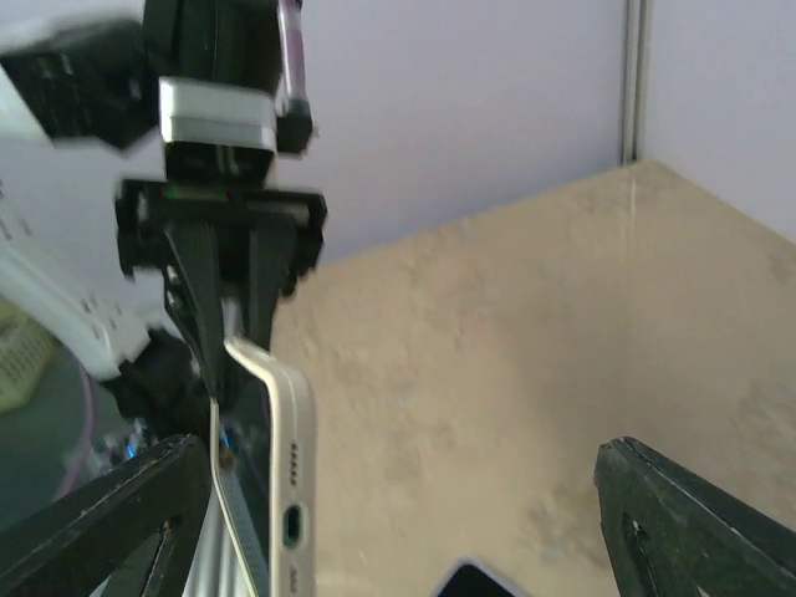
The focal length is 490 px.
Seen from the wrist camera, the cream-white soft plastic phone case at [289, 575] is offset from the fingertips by 1 inch left.
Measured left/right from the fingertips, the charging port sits 1 inch left.
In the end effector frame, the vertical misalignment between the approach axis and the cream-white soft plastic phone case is 2 inches down.
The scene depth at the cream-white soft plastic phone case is 5 inches.
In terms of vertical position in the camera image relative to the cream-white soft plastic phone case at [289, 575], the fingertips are further up.
